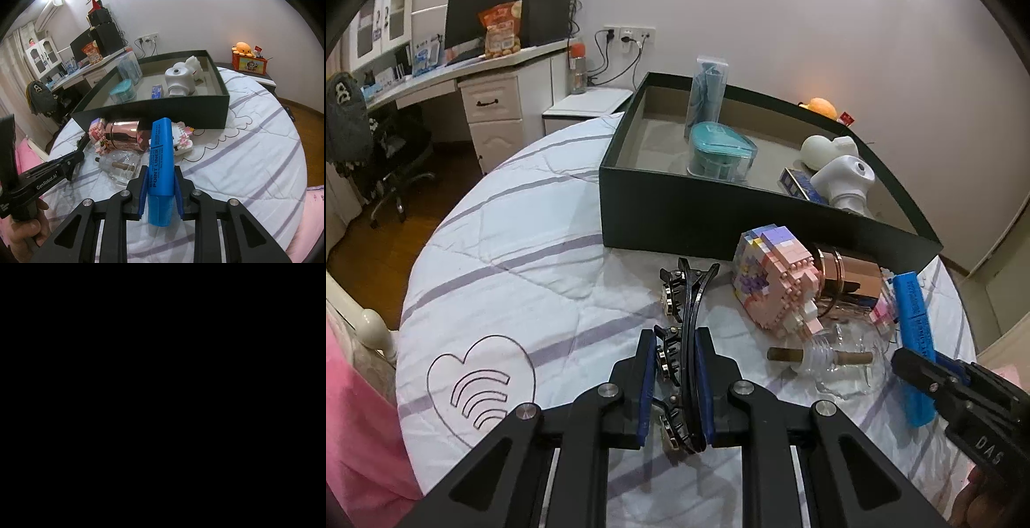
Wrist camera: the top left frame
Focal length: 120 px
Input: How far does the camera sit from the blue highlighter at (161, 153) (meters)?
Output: 0.107 m.
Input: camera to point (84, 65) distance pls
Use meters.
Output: 1.262 m.
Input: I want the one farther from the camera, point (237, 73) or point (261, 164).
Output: Point (237, 73).
